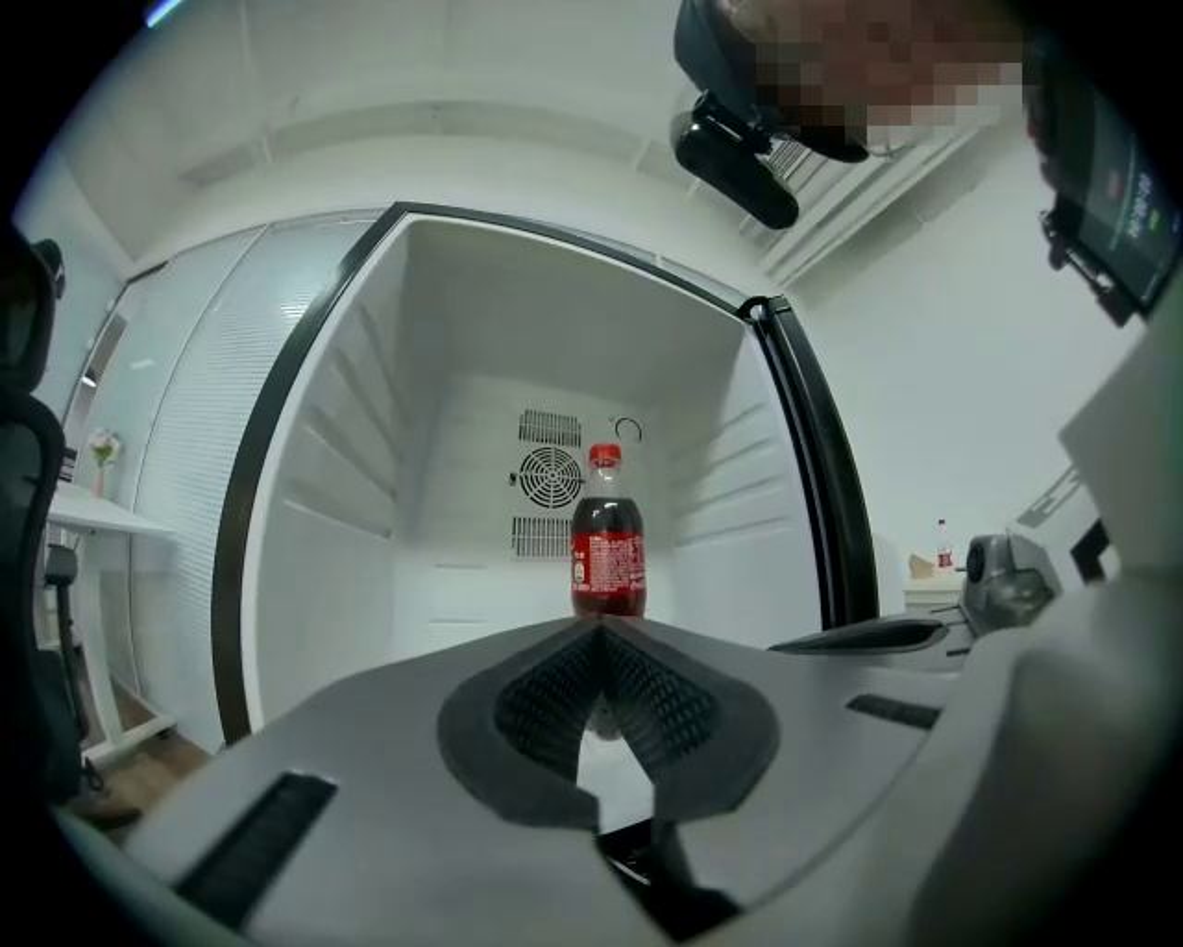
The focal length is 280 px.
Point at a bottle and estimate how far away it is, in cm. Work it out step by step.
Pixel: (605, 524)
Edge pixels: (572, 529), (642, 529)
Span in pixels = 642 - 572 = 70 px
Actual span ~ 5.5 cm
Depth = focal length * actual span / span in pixels = 280 * 5.5 / 70 = 22.0 cm
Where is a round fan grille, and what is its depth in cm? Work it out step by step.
Pixel: (551, 478)
Edge pixels: (550, 448), (550, 507)
Span in pixels = 507 - 448 = 59 px
Actual span ~ 7.9 cm
Depth = focal length * actual span / span in pixels = 280 * 7.9 / 59 = 37.5 cm
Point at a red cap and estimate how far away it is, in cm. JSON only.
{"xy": [605, 455], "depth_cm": 24.3}
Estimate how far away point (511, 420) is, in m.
0.360
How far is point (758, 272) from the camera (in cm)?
152.3
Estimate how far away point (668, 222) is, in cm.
134.9
